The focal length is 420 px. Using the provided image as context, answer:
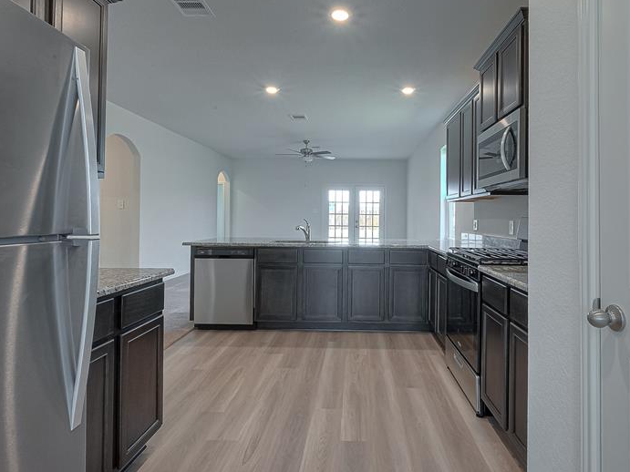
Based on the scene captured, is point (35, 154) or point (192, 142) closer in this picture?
point (35, 154)

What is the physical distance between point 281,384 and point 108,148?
5.12 meters

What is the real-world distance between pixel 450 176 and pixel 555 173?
114 inches

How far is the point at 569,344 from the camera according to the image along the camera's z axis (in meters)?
1.21

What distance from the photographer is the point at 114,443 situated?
1.82 m

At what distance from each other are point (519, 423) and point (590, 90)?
149 centimetres

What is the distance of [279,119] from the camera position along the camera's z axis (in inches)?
256

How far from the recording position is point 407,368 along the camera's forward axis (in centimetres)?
327

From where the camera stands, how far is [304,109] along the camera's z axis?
19.1ft

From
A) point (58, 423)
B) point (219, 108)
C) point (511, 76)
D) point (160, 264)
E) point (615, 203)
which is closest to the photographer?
point (615, 203)

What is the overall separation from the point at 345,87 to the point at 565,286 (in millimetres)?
4017

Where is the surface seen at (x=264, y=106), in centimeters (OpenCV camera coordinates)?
(-67, -180, 573)

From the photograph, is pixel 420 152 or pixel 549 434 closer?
pixel 549 434

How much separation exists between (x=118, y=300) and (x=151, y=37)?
2739mm

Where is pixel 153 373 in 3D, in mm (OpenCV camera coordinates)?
(-767, 656, 2129)

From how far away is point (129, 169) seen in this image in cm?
655

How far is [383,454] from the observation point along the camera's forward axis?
6.87 feet

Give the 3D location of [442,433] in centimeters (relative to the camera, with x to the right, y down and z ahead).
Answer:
(70, 106, 227)

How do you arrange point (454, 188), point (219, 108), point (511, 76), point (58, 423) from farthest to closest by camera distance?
point (219, 108), point (454, 188), point (511, 76), point (58, 423)

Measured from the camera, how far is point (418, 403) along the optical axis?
2654mm

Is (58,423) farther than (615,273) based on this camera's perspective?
Yes

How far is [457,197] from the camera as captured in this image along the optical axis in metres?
3.87

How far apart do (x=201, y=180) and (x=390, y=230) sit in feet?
15.7
